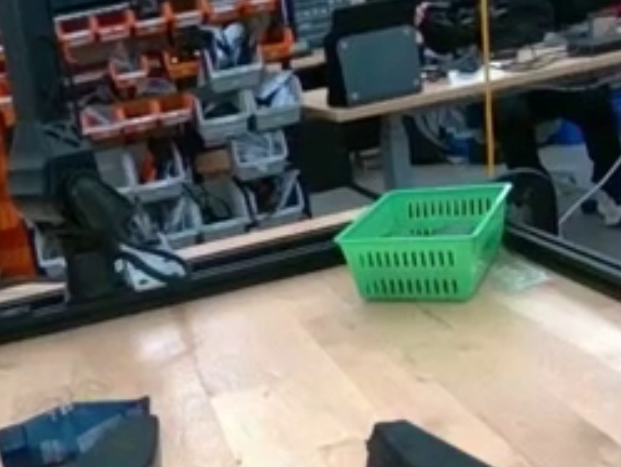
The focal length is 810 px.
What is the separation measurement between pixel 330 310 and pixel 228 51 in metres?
1.772

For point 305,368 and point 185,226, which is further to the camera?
point 185,226

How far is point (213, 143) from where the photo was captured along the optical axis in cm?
239.1

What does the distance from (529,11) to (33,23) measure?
2.668m

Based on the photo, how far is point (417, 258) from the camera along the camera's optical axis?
0.656 meters

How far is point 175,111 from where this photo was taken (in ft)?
7.740

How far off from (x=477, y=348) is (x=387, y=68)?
1910 mm

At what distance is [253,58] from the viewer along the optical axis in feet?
7.721

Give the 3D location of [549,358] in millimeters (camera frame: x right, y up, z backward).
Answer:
(151, -81, -543)

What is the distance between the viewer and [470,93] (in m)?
2.430

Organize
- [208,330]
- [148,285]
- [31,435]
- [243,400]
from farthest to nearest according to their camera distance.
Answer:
[148,285], [208,330], [243,400], [31,435]

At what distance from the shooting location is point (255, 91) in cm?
237.2

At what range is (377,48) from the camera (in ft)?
7.817

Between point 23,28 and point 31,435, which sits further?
point 23,28

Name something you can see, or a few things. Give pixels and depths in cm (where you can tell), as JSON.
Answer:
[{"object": "small dark blue crumpled tube", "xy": [66, 435]}, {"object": "green slotted bin", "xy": [427, 243], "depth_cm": 64.8}]

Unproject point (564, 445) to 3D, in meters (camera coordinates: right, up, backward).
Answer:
(0.131, -0.112, -0.440)

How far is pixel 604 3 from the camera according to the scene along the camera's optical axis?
335.2 cm

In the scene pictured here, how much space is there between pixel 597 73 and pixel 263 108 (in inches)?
40.99
